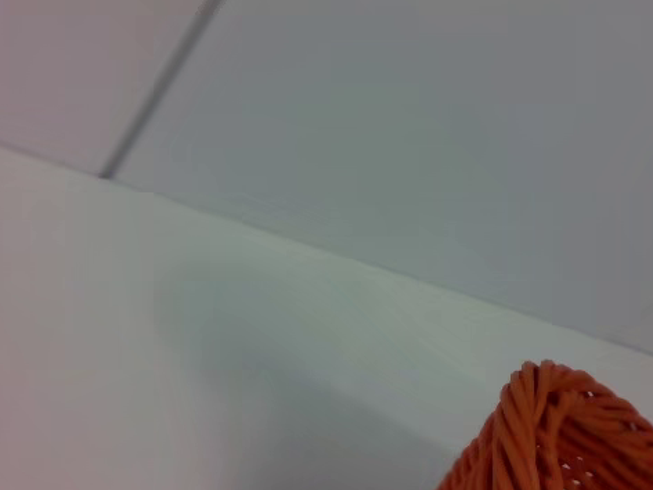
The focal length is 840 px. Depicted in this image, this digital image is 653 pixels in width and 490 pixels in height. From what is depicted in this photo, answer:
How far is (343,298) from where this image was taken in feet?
1.58

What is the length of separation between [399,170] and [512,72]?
0.259 feet

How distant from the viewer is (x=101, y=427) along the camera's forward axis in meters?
0.33

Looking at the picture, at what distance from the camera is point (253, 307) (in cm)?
42.9

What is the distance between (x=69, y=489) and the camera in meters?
0.30

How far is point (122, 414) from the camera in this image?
0.34m

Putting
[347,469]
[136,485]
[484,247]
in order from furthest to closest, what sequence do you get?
[484,247], [347,469], [136,485]

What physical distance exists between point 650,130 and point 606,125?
2.8 cm

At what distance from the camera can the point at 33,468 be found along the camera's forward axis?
0.30m

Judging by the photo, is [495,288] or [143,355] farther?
[495,288]

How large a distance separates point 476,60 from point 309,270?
0.15 metres

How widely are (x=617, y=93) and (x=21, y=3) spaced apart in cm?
29.3

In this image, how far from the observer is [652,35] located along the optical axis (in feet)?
1.38

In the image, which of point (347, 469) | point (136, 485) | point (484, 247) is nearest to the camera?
point (136, 485)

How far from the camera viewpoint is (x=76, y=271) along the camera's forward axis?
374 millimetres

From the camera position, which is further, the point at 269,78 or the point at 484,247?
the point at 484,247

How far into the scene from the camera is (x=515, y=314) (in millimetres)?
591

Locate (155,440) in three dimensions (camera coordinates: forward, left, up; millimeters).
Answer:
(340, 69, -79)

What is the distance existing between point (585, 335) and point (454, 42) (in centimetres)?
31.1

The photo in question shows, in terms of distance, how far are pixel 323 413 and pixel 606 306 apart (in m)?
0.28

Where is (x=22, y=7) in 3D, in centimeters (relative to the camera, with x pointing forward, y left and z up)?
(35.3, 12.6, 9.8)

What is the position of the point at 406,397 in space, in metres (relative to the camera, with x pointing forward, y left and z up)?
(0.456, -0.043, -0.083)
